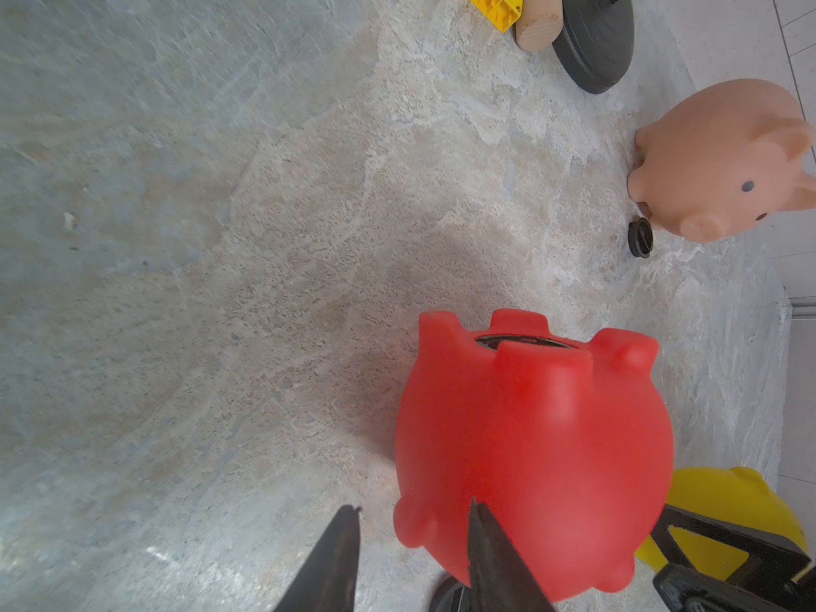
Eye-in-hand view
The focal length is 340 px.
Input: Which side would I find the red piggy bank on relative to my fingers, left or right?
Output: Easy: right.
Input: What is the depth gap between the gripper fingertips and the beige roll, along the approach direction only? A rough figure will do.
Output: 21cm along the approach axis.
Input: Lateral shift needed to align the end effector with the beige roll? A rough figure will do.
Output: Around 8cm to the right.
